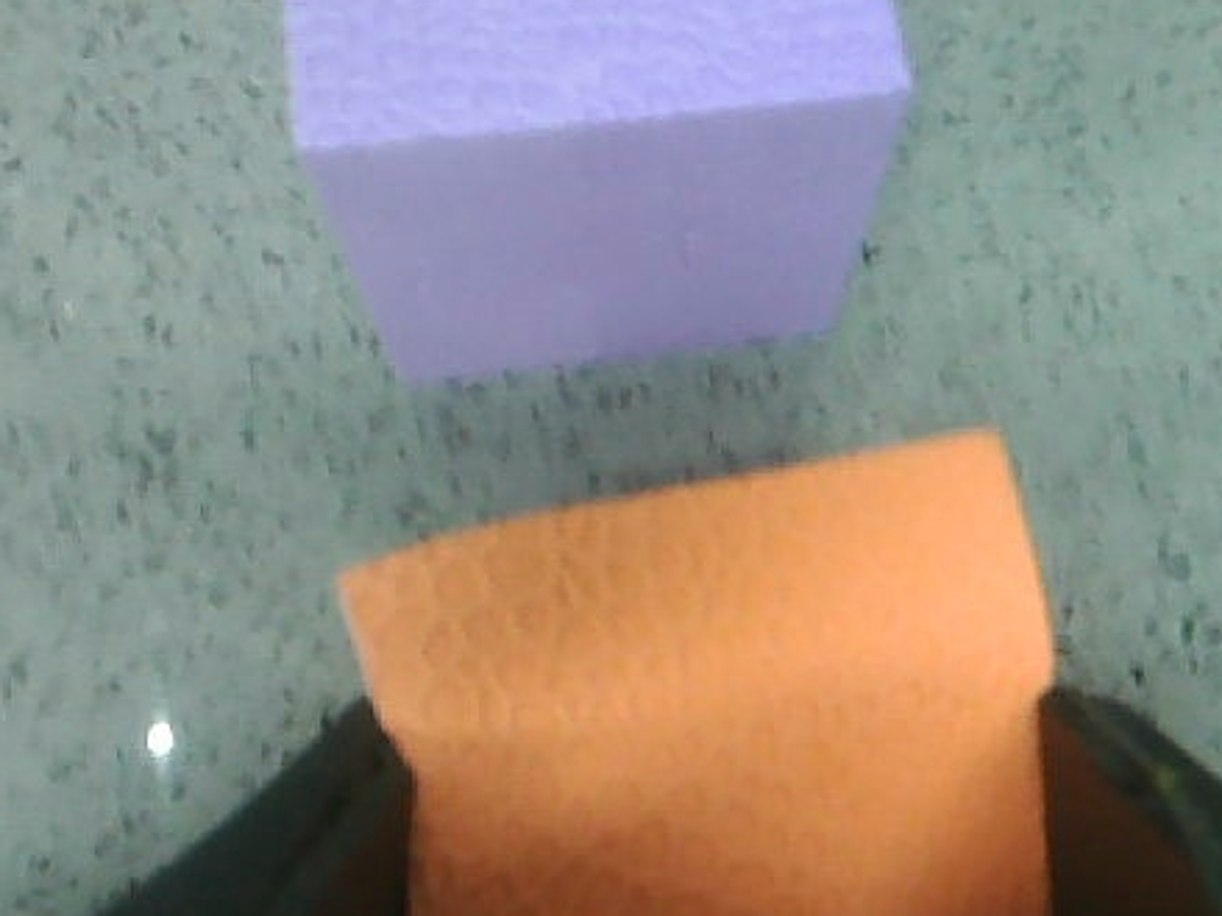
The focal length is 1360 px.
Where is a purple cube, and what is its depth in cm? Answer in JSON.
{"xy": [591, 126], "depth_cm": 13.2}
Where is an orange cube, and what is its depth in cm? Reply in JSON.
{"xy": [733, 825], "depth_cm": 10.8}
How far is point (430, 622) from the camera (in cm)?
11.0
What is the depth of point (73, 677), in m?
0.170
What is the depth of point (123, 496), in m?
0.177
